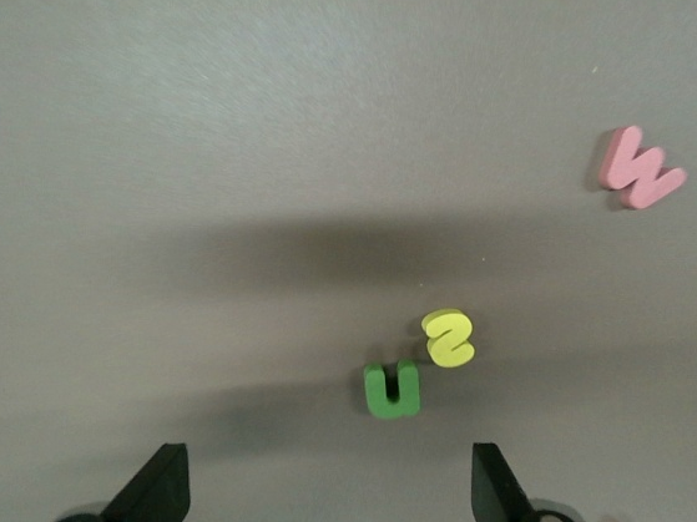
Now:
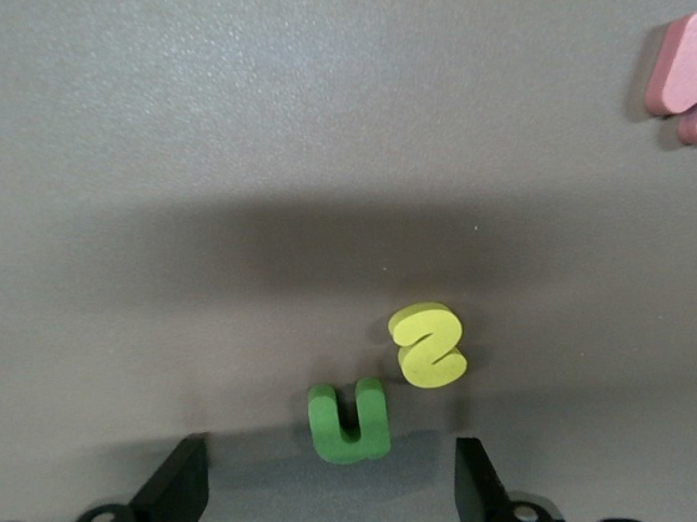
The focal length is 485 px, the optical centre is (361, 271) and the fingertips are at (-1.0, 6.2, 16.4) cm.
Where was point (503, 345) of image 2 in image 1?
[500, 339]
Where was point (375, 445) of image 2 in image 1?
[410, 406]
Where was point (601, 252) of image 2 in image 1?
[568, 276]
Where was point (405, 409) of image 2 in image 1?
[431, 381]
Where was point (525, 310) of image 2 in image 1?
[516, 315]
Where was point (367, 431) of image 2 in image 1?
[404, 396]
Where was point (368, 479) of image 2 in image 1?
[405, 429]
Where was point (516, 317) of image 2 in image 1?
[509, 320]
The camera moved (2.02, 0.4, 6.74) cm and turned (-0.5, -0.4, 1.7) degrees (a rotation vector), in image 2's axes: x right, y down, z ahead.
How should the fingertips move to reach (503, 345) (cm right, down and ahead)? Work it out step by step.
Same point in image 1: (500, 339)
Lens distortion: small
With the camera's turn undone = (500, 339) rotated by (0.5, 0.4, -1.7) degrees = (505, 331)
Disparity in y = 331 − 345 = -14 px
Pixels from centre = 331 − 271 = 60 px
Depth = (focal length × move down − pixels from centre × move ahead) ÷ disparity = (485 × 0.4 − 60 × 6.74) ÷ (-14) = (194 − 404.4) ÷ (-14) = -210.4 ÷ (-14) = 15.0 cm
Right of the camera = (x − centre x) × depth ÷ focal length = (503 − 361) × 15.0 ÷ 485 = 4.4 cm
Down from the camera = (y − centre y) × depth ÷ focal length = (345 − 271) × 15.0 ÷ 485 = 2.3 cm
Offset = (right, down, depth) − fingertips = (4.4, 2.3, 15.0) − (-1.0, 6.2, 16.4) = (5.4, -3.9, -1.4) cm
If I closed now, would that point be between the fingertips? no
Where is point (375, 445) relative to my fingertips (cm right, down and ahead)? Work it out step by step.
Same point in image 1: (410, 406)
Lens distortion: small
With the camera's turn undone = (410, 406) rotated by (0.5, 0.4, -1.7) degrees = (417, 400)
Disparity in y = 400 − 445 = -45 px
Pixels from centre = 400 − 271 = 129 px
Depth = (focal length × move down − pixels from centre × move ahead) ÷ disparity = (485 × 0.4 − 129 × 6.74) ÷ (-45) = (194 − 869.46) ÷ (-45) = -675.46 ÷ (-45) = 15.0 cm
Right of the camera = (x − centre x) × depth ÷ focal length = (375 − 361) × 15.0 ÷ 485 = 0.4 cm
Down from the camera = (y − centre y) × depth ÷ focal length = (445 − 271) × 15.0 ÷ 485 = 5.4 cm
Offset = (right, down, depth) − fingertips = (0.4, 5.4, 15.0) − (-1.0, 6.2, 16.4) = (1.4, -0.8, -1.4) cm
If I closed now, would that point be between the fingertips? yes
